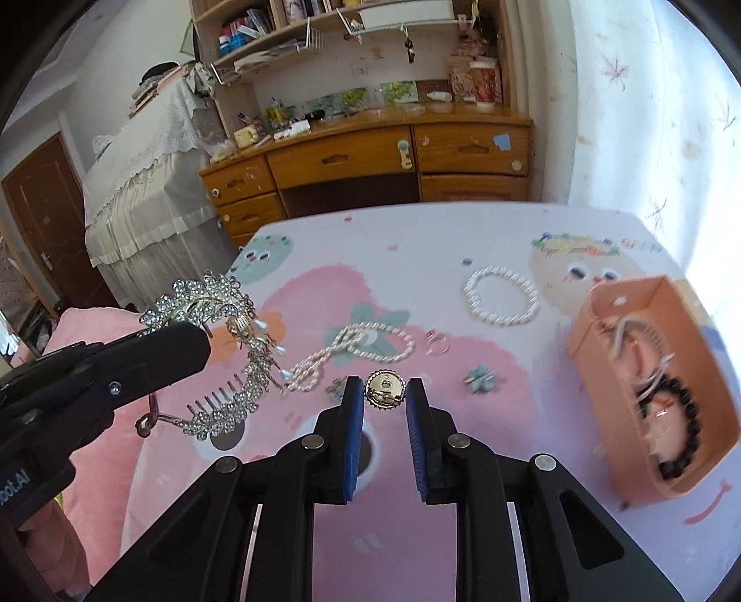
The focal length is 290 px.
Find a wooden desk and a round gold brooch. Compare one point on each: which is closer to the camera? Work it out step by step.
Wooden desk: at (370, 153), depth ≈ 75.3 cm
Round gold brooch: at (385, 389), depth ≈ 12.0 cm
Comparison: 12.0 < 75.3
Closer: round gold brooch
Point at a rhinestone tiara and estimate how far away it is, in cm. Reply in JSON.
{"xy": [255, 373], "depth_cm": 11.5}
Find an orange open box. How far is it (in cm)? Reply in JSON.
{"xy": [616, 296], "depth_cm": 18.2}
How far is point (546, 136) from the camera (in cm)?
53.0
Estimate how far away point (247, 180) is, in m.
0.882
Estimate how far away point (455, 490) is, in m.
0.063
